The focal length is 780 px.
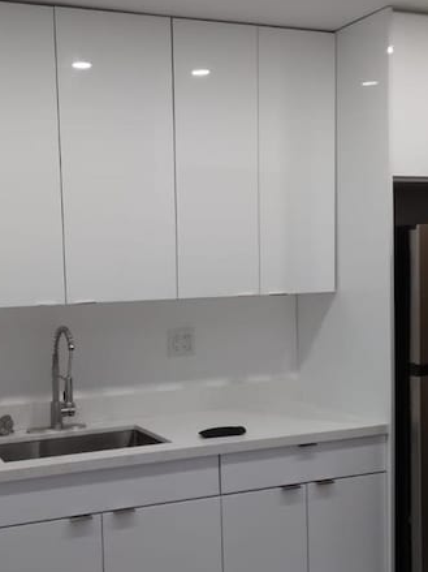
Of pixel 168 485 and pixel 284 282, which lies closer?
pixel 168 485

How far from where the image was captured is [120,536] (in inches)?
101

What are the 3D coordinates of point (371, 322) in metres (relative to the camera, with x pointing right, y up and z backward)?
(0.60, -0.14, -3.07)

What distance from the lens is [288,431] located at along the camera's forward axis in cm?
289

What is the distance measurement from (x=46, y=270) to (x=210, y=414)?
3.22ft

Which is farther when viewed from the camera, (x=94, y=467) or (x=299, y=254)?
(x=299, y=254)

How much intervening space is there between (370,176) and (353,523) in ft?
4.34

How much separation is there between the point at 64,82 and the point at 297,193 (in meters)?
1.02

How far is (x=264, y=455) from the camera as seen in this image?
283 centimetres

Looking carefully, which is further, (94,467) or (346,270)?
(346,270)

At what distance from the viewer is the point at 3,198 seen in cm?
265

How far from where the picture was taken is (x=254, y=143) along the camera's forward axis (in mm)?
3101

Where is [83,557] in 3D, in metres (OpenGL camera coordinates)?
(-0.43, -0.89, -2.49)

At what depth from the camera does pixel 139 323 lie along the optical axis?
126 inches

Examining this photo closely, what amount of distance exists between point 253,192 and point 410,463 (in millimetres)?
1201

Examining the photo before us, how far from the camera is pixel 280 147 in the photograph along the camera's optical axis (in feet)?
10.4

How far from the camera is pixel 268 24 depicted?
3102 mm

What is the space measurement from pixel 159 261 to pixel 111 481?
0.84 m

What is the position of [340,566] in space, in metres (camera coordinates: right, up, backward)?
(0.48, -1.07, -2.96)

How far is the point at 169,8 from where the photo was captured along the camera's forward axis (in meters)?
2.84

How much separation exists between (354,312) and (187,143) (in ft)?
3.07
